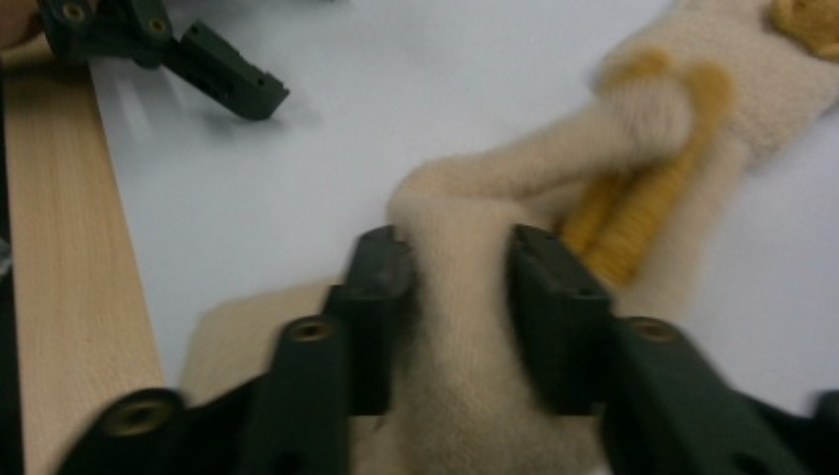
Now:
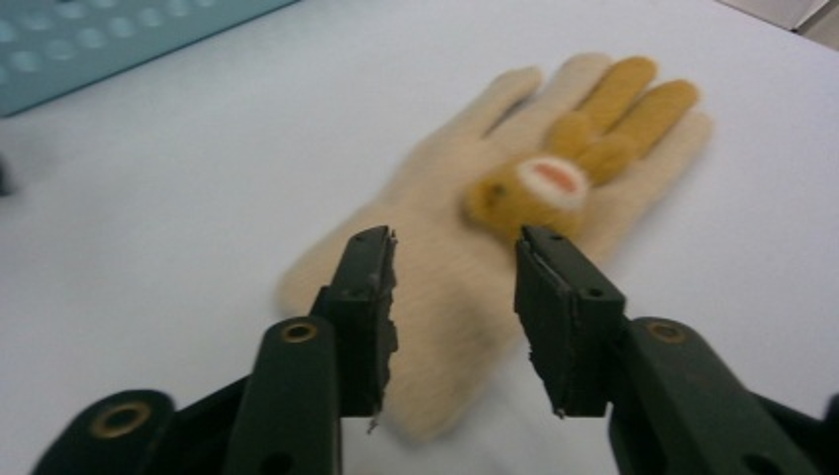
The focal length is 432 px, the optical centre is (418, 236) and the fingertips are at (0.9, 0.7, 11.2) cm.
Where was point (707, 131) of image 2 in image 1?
out of view
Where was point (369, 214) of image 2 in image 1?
[663, 25]
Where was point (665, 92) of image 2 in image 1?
out of view
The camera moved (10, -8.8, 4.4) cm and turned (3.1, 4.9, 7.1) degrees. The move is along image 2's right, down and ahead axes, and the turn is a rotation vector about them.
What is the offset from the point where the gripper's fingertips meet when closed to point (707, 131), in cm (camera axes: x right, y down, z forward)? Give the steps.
Same point in image 1: out of view, so can't triangulate
Estimated depth ≈ 18.5 cm
Right of the camera ≈ 12.5 cm
Down from the camera ≈ -4.6 cm
Offset = (right, down, depth) − fingertips = (12.5, -4.6, 18.5) − (0.9, 0.7, 11.2) = (11.6, -5.3, 7.3) cm
Between the fingers? no
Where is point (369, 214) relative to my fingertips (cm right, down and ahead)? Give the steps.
Same point in image 1: (663, 25)
Lens distortion: small
Corrected for the turn = (663, 25) rotated by (-3.1, -4.9, -7.1) degrees = (587, 37)
Shift in x = 587 − 369 = 218 px
Pixels from centre = 587 − 418 = 169 px
Depth = (focal length × move right − pixels from centre × move ahead) ÷ shift = (432 × 10 − 169 × 4.4) ÷ 218 = (4320 − 743.6) ÷ 218 = 3576.4 ÷ 218 = 16.4 cm
Right of the camera = (x − centre x) × depth ÷ focal length = (369 − 418) × 16.4 ÷ 432 = -1.9 cm
Down from the camera = (y − centre y) × depth ÷ focal length = (214 − 236) × 16.4 ÷ 432 = -0.8 cm
Offset = (right, down, depth) − fingertips = (-1.9, -0.8, 16.4) − (0.9, 0.7, 11.2) = (-2.8, -1.5, 5.2) cm
Between the fingers? no
